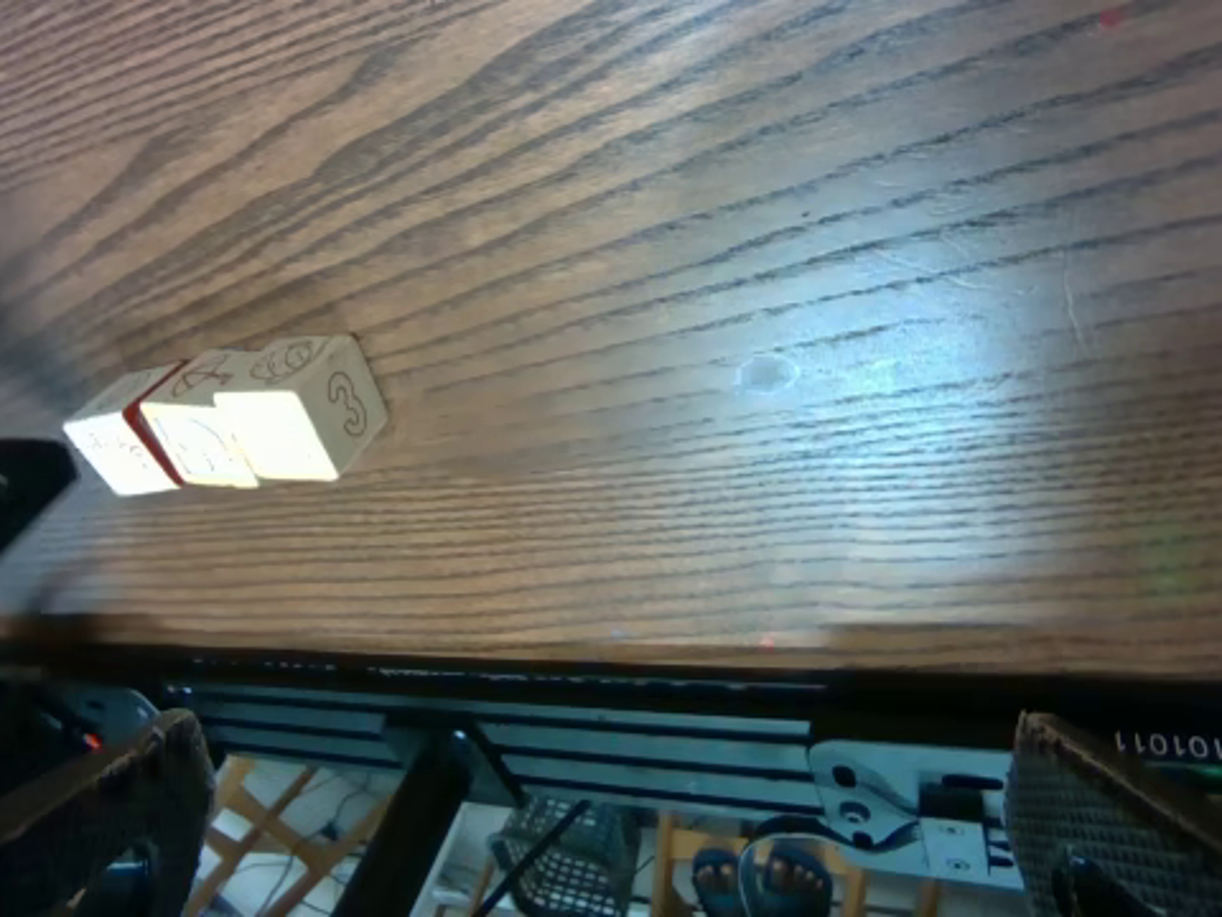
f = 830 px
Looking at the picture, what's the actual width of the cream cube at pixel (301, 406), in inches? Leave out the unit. 1.6
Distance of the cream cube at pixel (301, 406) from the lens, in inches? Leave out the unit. 8.5
